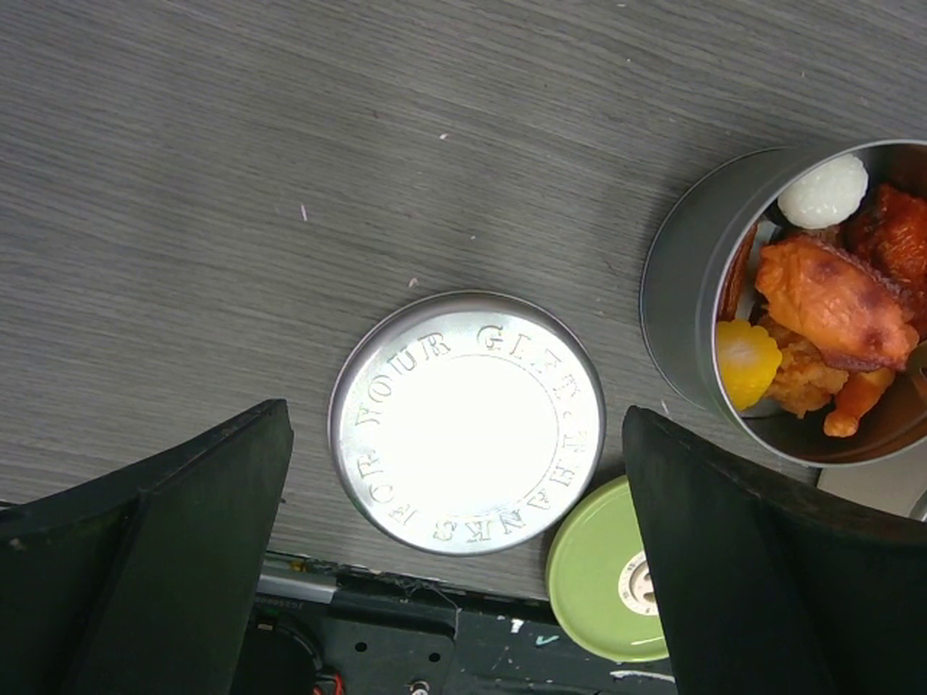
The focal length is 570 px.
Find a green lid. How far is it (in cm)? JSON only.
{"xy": [600, 587], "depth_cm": 30.1}
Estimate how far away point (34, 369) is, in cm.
24.7
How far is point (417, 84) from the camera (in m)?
0.237
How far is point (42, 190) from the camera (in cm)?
23.0
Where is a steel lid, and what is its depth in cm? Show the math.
Location: (468, 411)
Opposite edges: (339, 474), (594, 372)
Size in pixels = sqrt((594 - 339)**2 + (474 - 372)**2) = 275 px
Physical size ~ 12.9 cm
Depth = focal length * physical size / size in pixels = 570 * 12.9 / 275 = 26.7 cm
